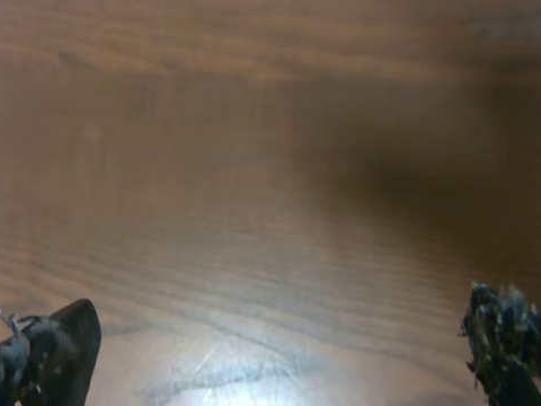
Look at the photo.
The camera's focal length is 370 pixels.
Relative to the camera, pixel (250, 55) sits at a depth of 26.2 centimetres.
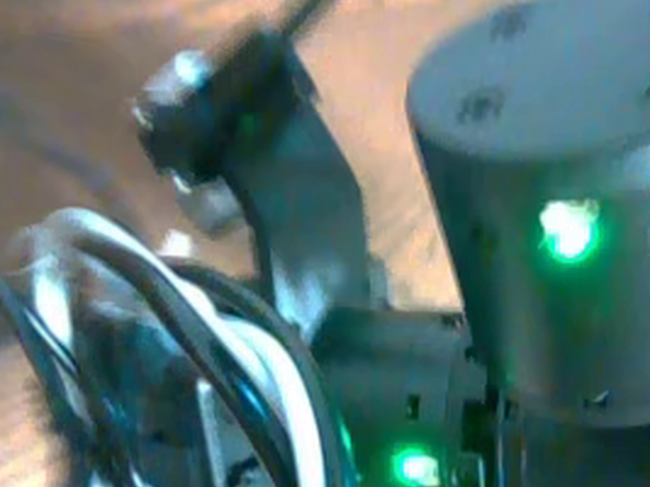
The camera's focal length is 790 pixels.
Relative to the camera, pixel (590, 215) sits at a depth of 10.5 centimetres.
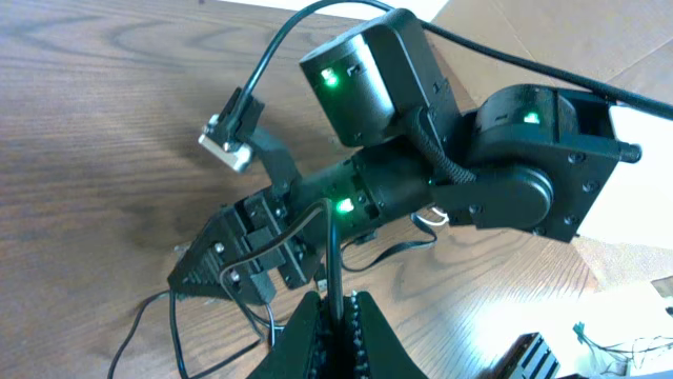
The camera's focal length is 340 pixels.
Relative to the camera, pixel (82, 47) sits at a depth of 40.8 centimetres.
